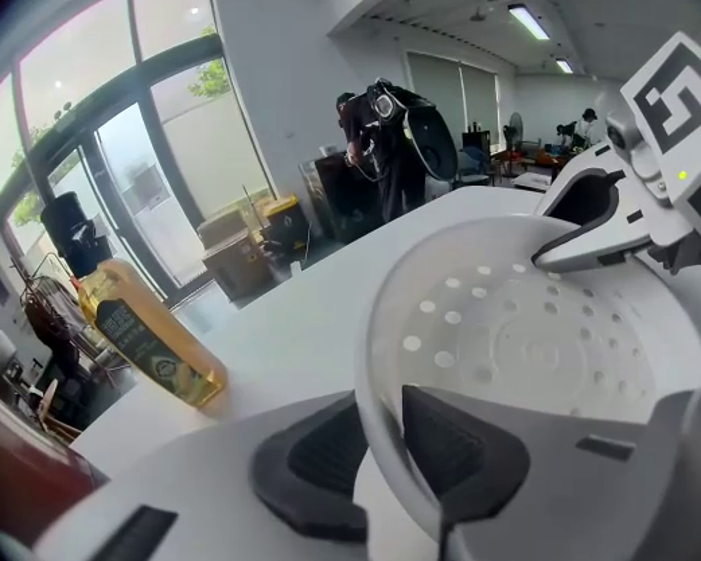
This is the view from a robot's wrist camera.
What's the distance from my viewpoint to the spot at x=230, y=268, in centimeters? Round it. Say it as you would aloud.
One hundred seventy-four centimetres.
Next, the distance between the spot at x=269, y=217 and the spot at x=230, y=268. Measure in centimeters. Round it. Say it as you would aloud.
Sixty-four centimetres.
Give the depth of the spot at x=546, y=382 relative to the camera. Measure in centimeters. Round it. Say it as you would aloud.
Eight centimetres.
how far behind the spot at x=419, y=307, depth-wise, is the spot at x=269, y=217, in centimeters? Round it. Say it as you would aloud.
One hundred eighty-eight centimetres.
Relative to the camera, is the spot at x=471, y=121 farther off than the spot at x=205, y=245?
Yes.
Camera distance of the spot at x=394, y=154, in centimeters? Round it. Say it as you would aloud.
One hundred eight centimetres.
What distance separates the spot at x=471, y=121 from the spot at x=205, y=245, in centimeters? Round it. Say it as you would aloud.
Four hundred eighty-eight centimetres.
